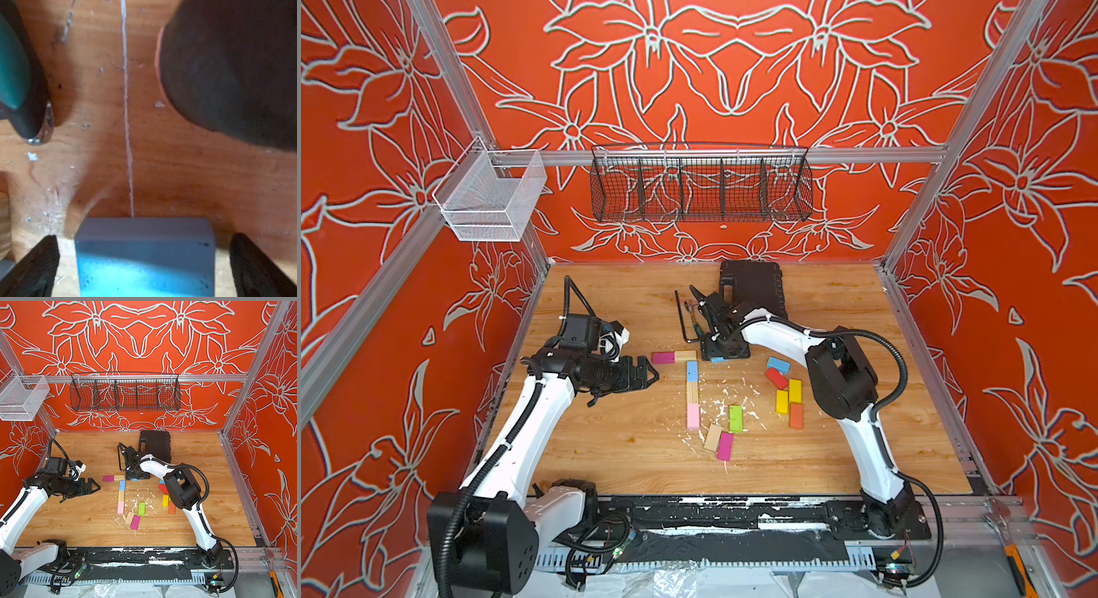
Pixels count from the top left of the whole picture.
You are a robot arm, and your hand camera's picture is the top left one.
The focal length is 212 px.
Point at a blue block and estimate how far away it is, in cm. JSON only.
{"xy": [143, 259], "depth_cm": 8.6}
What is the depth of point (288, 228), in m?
0.094
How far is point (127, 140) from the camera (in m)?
0.093
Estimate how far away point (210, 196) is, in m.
0.094
